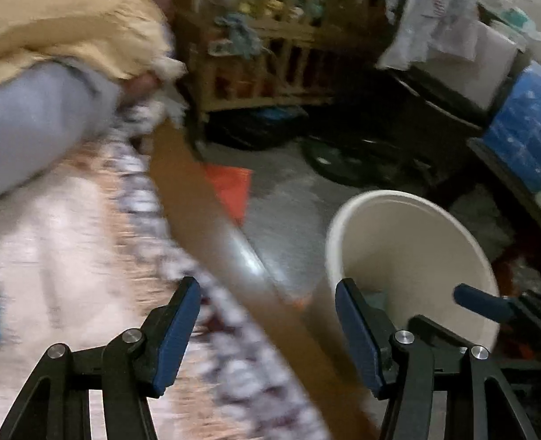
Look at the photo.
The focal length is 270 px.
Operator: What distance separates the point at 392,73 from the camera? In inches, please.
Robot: 33.6 in.
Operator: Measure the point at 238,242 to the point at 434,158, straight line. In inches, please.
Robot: 50.7 in.
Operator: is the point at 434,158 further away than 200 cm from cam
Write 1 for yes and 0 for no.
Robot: 0
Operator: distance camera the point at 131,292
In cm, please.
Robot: 19.9 cm.
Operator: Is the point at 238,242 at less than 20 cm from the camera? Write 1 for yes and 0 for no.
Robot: 0
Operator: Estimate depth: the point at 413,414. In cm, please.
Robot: 4.6 cm.
